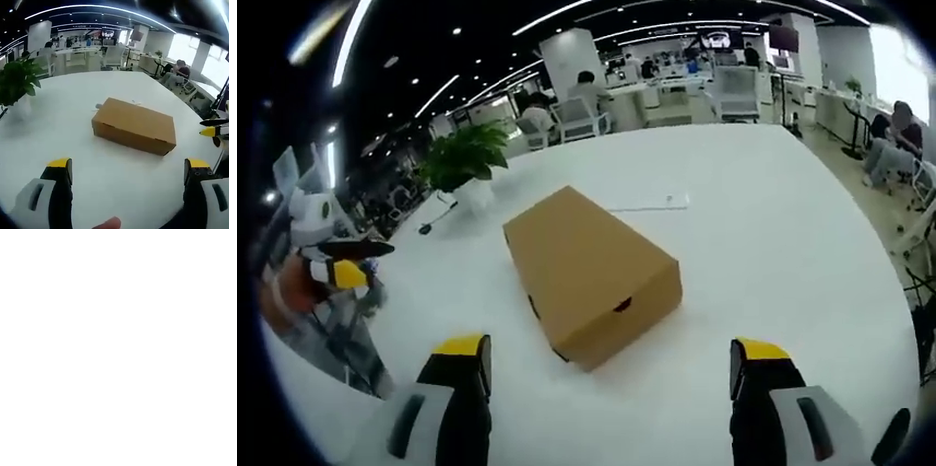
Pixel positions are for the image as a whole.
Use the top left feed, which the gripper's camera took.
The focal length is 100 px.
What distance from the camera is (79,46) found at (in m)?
4.298

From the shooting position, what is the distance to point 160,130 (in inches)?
12.57

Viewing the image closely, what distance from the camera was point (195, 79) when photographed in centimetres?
346.7

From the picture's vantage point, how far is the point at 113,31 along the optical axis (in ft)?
7.958

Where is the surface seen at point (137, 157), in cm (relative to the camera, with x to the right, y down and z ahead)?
(8.1, 15.5, 33.3)

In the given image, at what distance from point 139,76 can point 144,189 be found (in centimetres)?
99.5

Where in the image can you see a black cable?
(2, 113)

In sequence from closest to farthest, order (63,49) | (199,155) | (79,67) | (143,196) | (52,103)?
(143,196)
(199,155)
(52,103)
(79,67)
(63,49)

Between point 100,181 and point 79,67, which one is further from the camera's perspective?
point 79,67

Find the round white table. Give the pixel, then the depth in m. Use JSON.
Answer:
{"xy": [73, 95], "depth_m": 0.582}

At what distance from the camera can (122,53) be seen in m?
2.170

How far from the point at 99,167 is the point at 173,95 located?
32.62 inches

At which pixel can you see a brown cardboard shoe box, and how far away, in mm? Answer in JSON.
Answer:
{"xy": [134, 125], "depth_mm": 330}

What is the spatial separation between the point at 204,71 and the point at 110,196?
18.062 ft

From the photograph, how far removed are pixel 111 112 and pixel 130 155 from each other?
0.175 metres

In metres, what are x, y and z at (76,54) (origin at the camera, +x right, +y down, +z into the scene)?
(-2.051, -3.078, 4.237)

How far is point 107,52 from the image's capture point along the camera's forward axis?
6.618 feet

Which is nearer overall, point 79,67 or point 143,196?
point 143,196

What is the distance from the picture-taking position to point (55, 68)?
235.5 centimetres

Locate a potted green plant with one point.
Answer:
(14, 81)

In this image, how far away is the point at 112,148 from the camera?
13.93 inches
